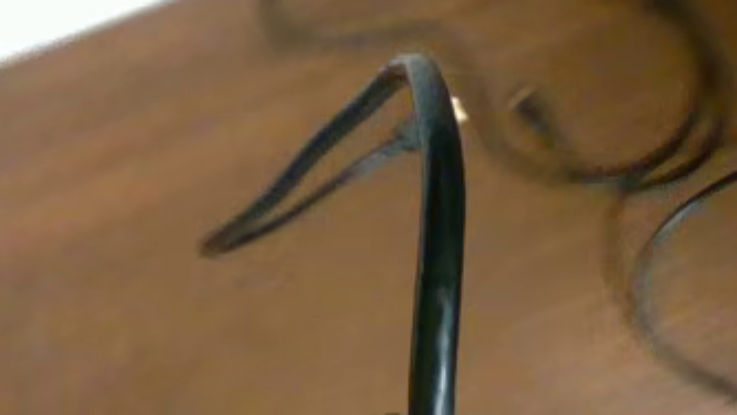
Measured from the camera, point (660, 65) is 49.5 cm away.
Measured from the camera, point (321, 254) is 49.7 cm away.
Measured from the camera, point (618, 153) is 48.5 cm away.
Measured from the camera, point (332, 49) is 53.0 cm away.
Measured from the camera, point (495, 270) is 47.9 cm away.
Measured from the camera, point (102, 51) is 55.4 cm away.
